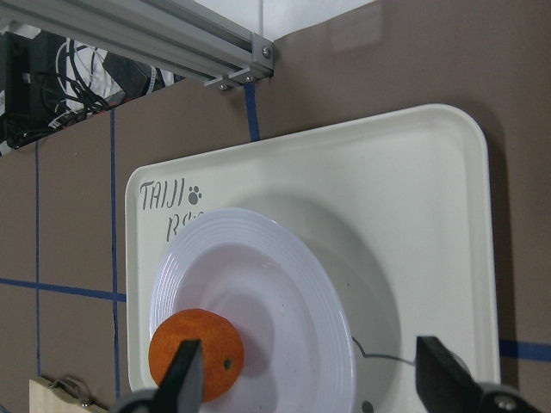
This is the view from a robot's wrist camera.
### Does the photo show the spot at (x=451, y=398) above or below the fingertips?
The spot at (x=451, y=398) appears below the fingertips in the photo.

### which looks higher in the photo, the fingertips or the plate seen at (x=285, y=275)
In the photo, the plate seen at (x=285, y=275) appears higher than the fingertips.

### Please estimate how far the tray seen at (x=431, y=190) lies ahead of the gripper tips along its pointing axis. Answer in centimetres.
10.6 centimetres.

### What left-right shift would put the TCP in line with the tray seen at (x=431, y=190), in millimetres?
It comes to 88 millimetres to the right.

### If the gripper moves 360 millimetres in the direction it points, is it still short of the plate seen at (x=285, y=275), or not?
no

